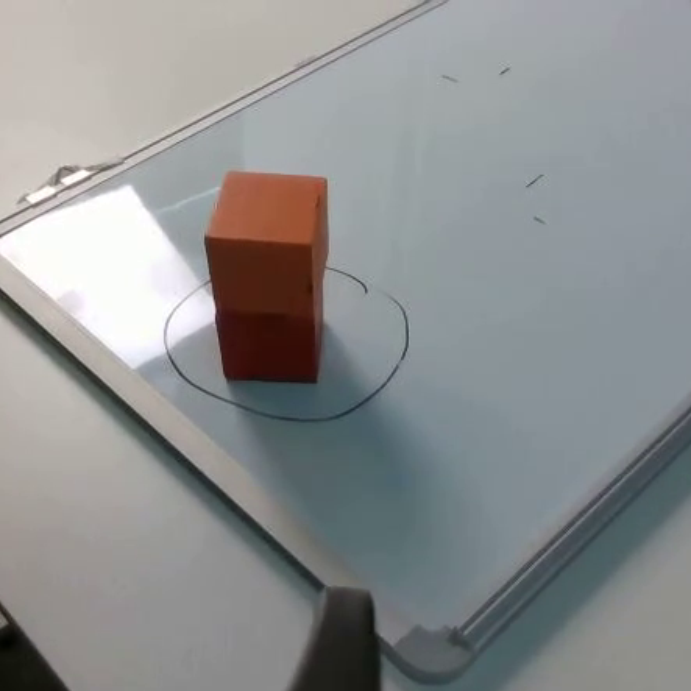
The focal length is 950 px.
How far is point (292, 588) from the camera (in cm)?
43.1
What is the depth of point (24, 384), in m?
0.52
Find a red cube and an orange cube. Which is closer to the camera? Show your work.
Red cube: at (267, 345), depth: about 48.2 cm
Orange cube: at (269, 234), depth: about 43.2 cm
Compare the depths: 43.2 < 48.2
Closer to the camera: orange cube
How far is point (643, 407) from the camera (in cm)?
48.9
